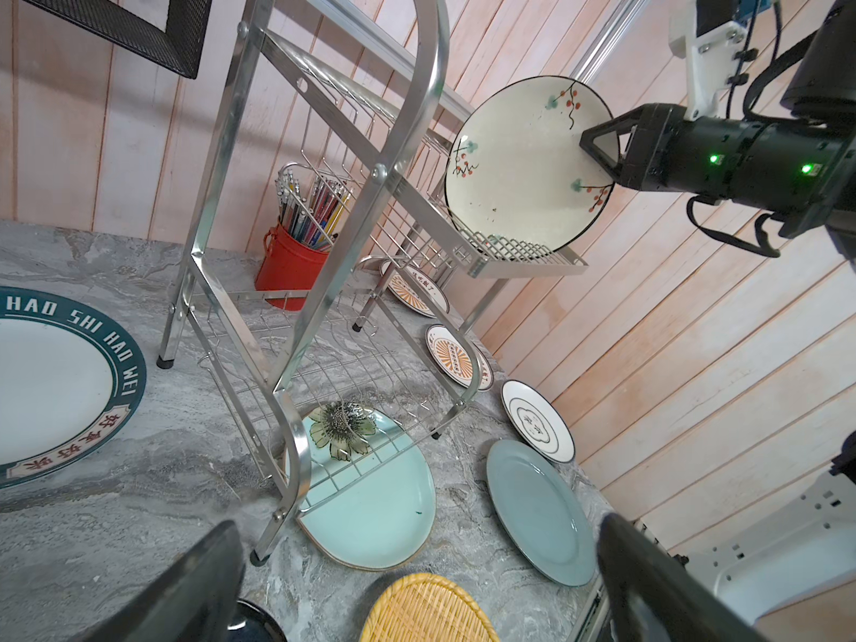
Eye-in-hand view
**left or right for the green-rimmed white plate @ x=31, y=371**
left

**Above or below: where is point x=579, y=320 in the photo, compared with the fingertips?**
above

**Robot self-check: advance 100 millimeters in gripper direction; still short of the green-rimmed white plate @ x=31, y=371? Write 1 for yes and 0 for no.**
1

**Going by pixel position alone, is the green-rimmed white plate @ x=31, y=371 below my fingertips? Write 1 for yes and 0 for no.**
0

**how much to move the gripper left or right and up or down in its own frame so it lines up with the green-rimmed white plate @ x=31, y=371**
355 millimeters left and 91 millimeters down

